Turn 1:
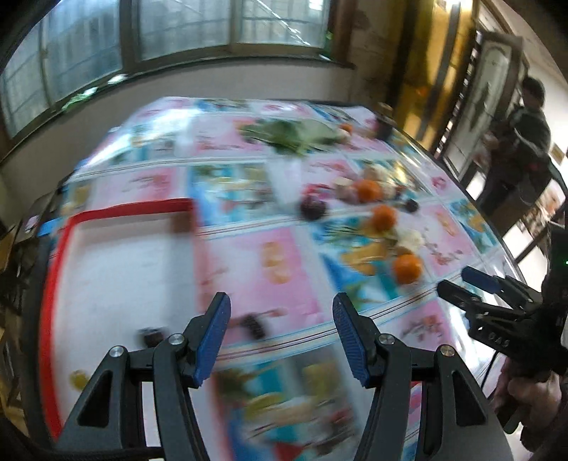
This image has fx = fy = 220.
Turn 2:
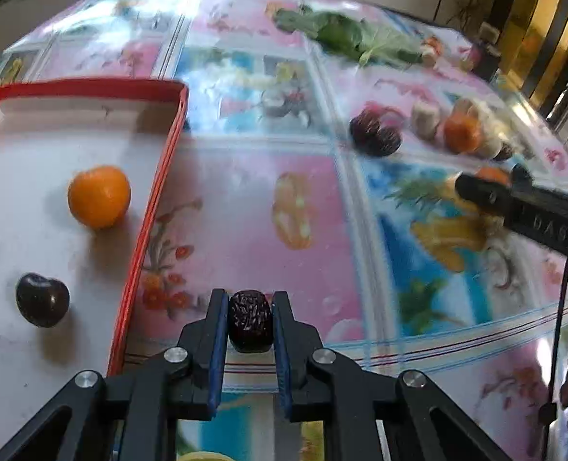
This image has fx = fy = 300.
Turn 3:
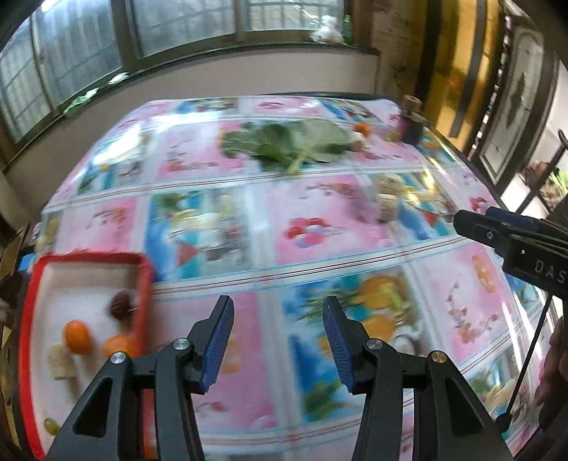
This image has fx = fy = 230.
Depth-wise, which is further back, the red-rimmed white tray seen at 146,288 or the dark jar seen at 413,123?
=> the dark jar
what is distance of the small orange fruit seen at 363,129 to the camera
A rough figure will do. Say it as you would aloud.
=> three hundred forty-three millimetres
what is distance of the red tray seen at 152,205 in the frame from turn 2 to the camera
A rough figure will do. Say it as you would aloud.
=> one hundred twenty-three millimetres
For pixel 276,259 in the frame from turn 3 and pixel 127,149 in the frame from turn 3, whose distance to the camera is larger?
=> pixel 127,149 in the frame from turn 3
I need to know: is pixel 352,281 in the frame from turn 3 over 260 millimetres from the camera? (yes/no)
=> no
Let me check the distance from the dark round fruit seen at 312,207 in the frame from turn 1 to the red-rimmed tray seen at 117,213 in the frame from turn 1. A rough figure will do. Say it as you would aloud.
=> two hundred forty-six millimetres
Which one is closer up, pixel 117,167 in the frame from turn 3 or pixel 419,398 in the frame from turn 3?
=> pixel 419,398 in the frame from turn 3
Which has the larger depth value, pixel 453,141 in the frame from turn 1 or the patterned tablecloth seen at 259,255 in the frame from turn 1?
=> pixel 453,141 in the frame from turn 1
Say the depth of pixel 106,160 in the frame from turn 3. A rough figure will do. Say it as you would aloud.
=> two hundred sixty-six millimetres
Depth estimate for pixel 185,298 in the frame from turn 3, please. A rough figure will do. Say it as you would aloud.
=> one hundred eighty-six millimetres
